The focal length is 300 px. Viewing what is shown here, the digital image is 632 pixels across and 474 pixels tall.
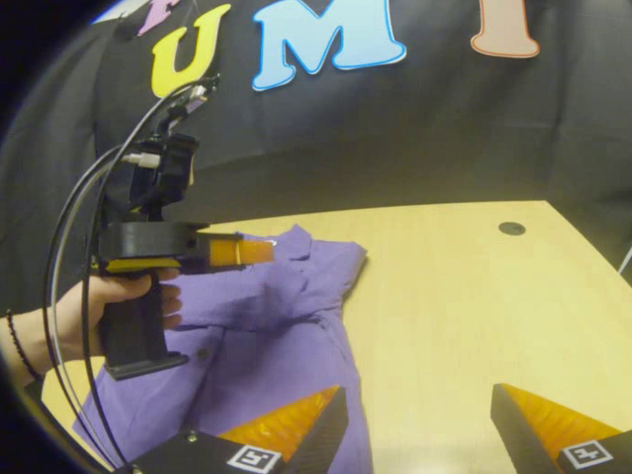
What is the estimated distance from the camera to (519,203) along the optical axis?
0.552 metres

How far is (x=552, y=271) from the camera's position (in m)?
0.332

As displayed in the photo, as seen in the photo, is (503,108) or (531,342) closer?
(531,342)

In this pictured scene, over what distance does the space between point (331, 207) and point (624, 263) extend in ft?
2.562

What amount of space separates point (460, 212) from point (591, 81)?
47.4 cm

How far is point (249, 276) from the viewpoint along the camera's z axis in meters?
0.494

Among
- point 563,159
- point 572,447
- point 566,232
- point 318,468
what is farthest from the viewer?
point 563,159

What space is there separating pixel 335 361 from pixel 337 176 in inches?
18.42

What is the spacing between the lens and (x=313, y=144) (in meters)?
0.624

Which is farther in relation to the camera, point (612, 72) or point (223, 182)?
point (223, 182)

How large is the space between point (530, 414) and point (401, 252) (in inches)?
16.44

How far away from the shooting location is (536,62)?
0.375 metres

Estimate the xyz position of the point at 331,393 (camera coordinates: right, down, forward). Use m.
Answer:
(0.002, 0.091, 0.134)

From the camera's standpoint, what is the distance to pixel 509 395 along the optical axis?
98 mm

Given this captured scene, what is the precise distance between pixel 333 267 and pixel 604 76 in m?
0.716

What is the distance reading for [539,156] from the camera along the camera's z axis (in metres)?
0.487

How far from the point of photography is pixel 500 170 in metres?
0.537

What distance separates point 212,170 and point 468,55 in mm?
666

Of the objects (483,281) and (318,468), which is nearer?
(318,468)

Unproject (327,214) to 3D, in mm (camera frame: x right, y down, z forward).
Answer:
(27, -60, 700)

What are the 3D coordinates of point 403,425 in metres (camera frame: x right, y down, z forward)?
(0.066, 0.199, 0.213)

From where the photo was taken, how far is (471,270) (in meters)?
0.391

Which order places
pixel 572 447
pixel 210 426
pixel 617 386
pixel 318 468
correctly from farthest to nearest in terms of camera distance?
pixel 210 426 → pixel 617 386 → pixel 318 468 → pixel 572 447
